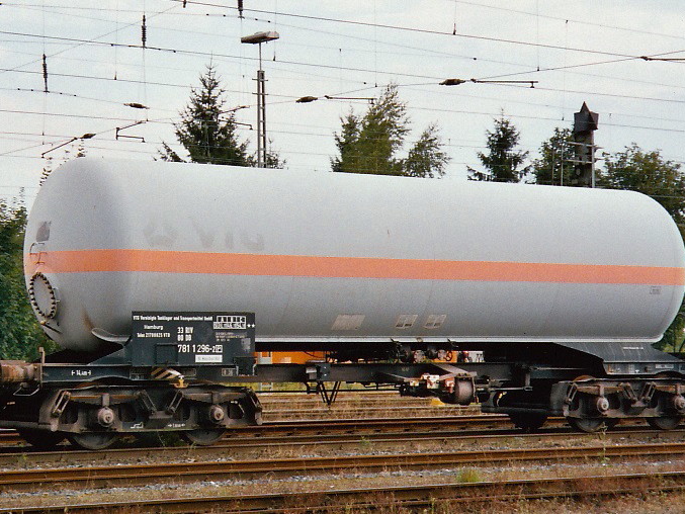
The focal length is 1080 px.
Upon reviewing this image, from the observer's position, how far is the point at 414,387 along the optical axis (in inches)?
656

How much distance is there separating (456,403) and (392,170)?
39298 millimetres

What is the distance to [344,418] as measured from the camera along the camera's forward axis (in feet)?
71.0

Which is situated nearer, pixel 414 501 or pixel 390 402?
pixel 414 501

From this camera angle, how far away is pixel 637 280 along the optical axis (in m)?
17.9

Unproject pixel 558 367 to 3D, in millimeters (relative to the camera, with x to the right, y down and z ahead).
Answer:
(3616, 1859, 18112)

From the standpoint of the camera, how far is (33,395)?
14664mm

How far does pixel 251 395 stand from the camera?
15.5 meters

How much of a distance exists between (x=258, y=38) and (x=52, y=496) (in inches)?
755

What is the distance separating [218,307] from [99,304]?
1.60m

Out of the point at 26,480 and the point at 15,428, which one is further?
the point at 15,428

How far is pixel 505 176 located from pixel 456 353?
34460mm

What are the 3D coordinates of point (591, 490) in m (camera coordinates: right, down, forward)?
(2.79, 2.62, 12.11)

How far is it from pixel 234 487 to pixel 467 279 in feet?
18.8

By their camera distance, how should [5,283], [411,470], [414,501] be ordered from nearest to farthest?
[414,501] → [411,470] → [5,283]

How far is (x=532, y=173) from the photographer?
48.7m

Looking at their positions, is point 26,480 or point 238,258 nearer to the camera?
point 26,480

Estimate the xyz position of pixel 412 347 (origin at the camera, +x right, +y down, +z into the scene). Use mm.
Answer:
(1084, 1405, 16762)

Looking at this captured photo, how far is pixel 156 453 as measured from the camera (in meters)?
14.7

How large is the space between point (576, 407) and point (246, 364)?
5965mm

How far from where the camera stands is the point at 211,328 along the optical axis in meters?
14.9

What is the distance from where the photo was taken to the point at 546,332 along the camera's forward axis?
57.5 feet

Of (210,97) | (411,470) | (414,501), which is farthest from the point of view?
(210,97)
